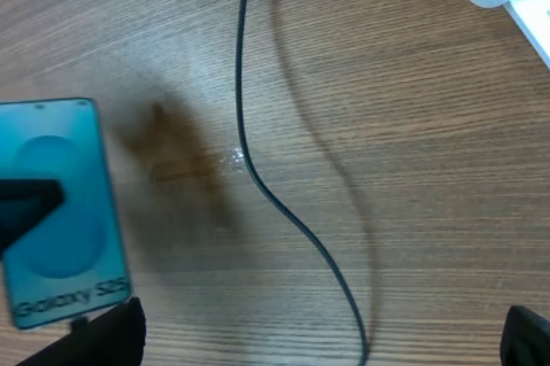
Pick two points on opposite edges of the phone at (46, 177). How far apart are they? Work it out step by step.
Physical size ≈ 14.3 cm
Opposite edges: (32, 101), (74, 316)
Size in pixels = √((74 − 32)² + (316 − 101)²) = 219 px
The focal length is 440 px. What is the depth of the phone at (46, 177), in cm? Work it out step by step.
Distance from the camera = focal length × physical size / size in pixels = 440 × 14.3 / 219 = 28.7 cm
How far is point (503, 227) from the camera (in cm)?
25.8
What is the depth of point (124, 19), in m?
0.330
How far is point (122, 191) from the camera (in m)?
0.356
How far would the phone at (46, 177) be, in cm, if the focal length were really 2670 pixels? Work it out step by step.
Distance from the camera = focal length × physical size / size in pixels = 2670 × 14.3 / 219 = 174.3 cm
